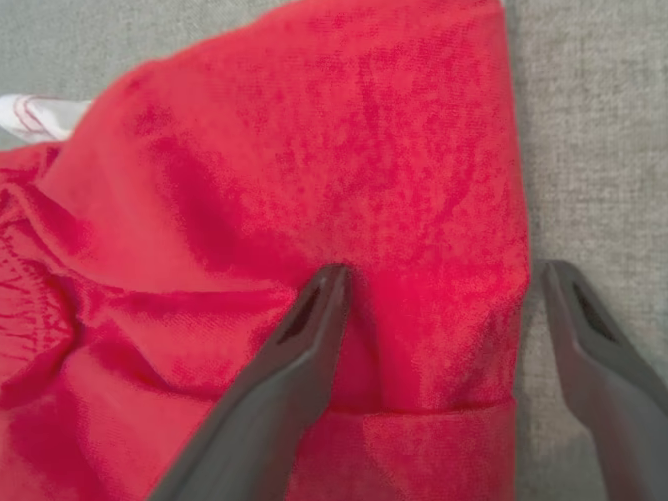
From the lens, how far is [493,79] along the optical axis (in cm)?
9.3

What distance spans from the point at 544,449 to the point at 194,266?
8.1 centimetres

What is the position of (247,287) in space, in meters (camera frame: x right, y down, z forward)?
(-0.018, 0.008, 0.113)

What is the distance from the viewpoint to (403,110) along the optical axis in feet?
0.319

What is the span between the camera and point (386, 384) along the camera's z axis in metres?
0.103

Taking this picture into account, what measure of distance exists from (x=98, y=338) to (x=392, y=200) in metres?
0.089

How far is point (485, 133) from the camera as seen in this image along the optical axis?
0.093 m

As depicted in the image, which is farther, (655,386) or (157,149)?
(157,149)

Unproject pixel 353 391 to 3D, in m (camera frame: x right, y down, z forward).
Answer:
(0.004, 0.030, 0.106)

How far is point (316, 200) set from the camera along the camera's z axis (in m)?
0.106

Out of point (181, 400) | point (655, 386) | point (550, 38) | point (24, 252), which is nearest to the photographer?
point (655, 386)

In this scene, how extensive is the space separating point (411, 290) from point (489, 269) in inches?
0.66

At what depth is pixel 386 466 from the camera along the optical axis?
96mm

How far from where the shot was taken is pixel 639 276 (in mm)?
83

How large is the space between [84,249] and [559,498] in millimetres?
119

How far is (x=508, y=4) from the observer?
99 mm

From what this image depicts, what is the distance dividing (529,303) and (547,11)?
61 mm

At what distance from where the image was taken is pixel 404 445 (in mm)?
95

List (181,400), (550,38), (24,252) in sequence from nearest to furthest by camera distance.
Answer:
(550,38) → (181,400) → (24,252)

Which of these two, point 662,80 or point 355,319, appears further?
point 355,319

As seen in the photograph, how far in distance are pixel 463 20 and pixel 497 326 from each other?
0.200 feet

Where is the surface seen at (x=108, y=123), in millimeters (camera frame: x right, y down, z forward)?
(-45, -26, 108)

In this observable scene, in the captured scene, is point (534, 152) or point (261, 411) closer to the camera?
point (261, 411)
